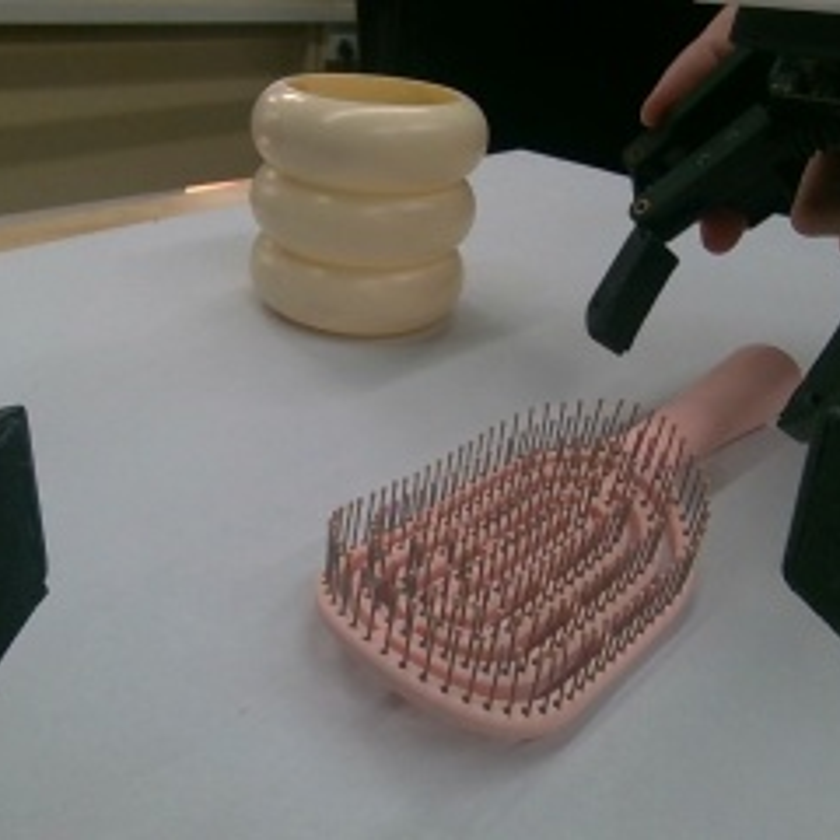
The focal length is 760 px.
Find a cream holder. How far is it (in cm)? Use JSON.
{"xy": [372, 141], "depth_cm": 29.7}
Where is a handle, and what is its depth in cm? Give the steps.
Location: (733, 400)
Opposite edges: (712, 368), (754, 424)
Size in pixels = √((754 - 712)² + (424 - 368)²) = 70 px
Physical size ≈ 2.5 cm
Depth = focal length · physical size / size in pixels = 760 · 2.5 / 70 = 27.1 cm
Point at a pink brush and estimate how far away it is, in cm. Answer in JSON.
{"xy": [505, 586], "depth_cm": 19.9}
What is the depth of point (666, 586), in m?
0.208
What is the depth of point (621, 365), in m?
0.343
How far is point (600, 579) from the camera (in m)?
0.209
